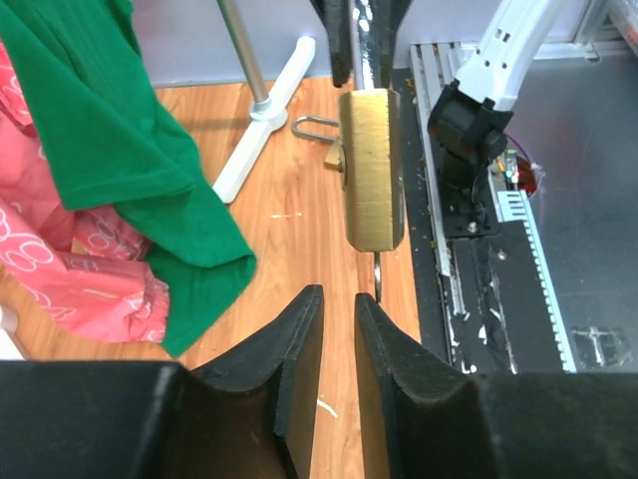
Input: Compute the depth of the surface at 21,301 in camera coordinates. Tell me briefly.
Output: Approximately 56.8 centimeters.
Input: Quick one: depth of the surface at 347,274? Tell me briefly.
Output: About 54.0 centimeters from the camera.
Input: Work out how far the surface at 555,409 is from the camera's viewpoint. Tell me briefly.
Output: Close to 3.2 centimeters.
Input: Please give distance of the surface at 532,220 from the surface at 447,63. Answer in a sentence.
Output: They're about 33.9 centimeters apart.
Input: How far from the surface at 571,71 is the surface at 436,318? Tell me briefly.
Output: approx 50.1 centimeters
